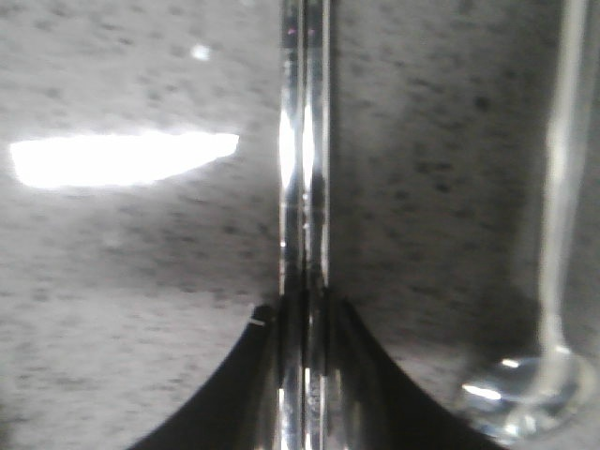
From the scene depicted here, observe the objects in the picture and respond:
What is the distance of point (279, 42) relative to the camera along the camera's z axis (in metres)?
0.101

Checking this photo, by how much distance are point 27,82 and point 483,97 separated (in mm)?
103

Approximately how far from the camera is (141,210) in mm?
117

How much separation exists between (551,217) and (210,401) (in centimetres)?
9.4

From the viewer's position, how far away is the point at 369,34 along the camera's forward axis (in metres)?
0.102

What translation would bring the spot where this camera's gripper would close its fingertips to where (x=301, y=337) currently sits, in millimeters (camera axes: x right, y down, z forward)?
(-2, 2, 11)

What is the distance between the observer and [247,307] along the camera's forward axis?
128 millimetres

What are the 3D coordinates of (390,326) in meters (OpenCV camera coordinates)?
(0.026, 0.032, 0.130)

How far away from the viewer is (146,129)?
109 mm

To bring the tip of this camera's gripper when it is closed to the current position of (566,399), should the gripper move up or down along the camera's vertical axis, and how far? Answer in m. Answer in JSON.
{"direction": "down", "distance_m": 0.024}

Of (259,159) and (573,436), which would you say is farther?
(573,436)

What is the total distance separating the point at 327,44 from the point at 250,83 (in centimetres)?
1.9

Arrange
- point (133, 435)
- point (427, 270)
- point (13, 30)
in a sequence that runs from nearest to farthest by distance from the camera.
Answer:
point (13, 30)
point (427, 270)
point (133, 435)

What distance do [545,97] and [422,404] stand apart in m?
0.076

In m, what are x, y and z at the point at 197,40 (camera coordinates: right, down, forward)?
(-0.022, -0.038, 0.102)

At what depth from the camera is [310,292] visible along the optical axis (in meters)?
0.123

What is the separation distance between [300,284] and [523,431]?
0.289 feet

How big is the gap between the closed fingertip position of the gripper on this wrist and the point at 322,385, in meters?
0.024

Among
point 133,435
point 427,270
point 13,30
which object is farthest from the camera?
point 133,435

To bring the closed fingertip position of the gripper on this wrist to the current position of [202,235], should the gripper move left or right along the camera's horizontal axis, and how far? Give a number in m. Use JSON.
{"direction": "left", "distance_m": 0.028}

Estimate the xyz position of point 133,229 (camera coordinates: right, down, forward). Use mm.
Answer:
(-42, 4, 118)

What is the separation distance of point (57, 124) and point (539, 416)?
158mm

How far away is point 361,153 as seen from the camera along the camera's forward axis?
11.2cm

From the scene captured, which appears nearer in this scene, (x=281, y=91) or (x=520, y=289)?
(x=281, y=91)

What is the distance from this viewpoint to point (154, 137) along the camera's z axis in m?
0.110

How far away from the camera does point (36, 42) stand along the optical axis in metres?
0.101
